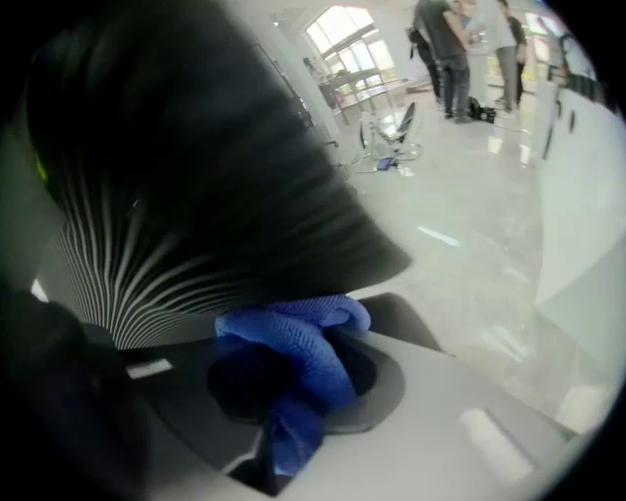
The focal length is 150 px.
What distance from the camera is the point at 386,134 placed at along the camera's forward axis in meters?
0.895

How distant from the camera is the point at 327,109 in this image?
1.892 metres

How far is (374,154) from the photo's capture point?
1.037 meters

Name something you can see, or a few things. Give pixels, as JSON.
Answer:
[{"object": "blue cloth", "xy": [304, 362]}]

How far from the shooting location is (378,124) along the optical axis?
86.3 centimetres

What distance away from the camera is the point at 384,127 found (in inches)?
34.24
